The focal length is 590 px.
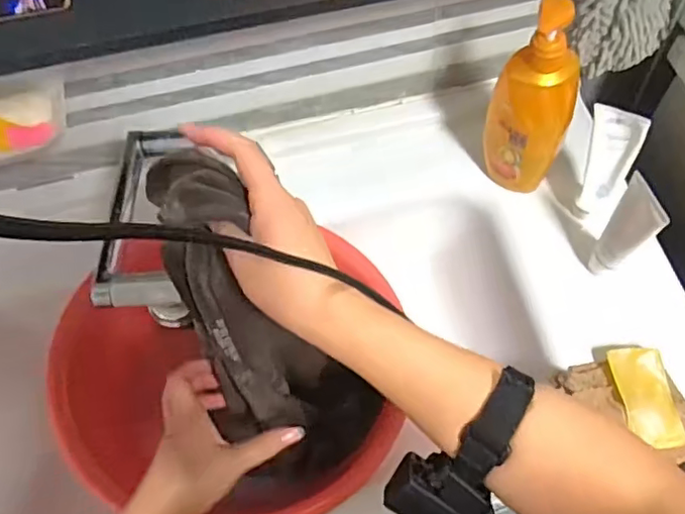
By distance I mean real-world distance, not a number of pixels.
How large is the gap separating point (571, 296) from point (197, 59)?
1.656 ft

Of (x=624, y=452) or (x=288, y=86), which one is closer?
(x=624, y=452)

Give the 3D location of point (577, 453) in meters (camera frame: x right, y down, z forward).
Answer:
(0.134, 0.111, 0.320)

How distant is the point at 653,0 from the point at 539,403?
0.517 meters

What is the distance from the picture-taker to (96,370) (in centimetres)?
66.2

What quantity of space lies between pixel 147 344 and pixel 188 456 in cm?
30.9

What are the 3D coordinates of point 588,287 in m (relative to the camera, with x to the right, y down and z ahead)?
(0.297, 0.036, 0.678)

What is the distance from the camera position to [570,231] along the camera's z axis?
70.4 cm

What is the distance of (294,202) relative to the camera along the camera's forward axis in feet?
1.220

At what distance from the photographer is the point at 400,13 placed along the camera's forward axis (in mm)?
670

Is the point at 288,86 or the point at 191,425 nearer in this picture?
the point at 191,425

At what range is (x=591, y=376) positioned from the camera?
24.00 inches

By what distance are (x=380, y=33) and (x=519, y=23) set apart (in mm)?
157

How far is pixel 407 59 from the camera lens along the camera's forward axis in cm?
71.2

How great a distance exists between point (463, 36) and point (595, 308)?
1.160ft

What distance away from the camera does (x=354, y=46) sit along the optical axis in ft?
2.293

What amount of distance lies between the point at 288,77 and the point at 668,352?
54.1cm

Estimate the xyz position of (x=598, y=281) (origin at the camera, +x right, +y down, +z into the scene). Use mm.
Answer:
(308, 29, 675)

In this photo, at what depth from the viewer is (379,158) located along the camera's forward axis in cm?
82.9

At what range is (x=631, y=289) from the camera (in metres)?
0.666

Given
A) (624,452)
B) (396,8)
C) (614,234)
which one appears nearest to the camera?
(624,452)

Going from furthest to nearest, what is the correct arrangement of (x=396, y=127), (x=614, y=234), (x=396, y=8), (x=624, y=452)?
(x=396, y=127) > (x=396, y=8) > (x=614, y=234) > (x=624, y=452)
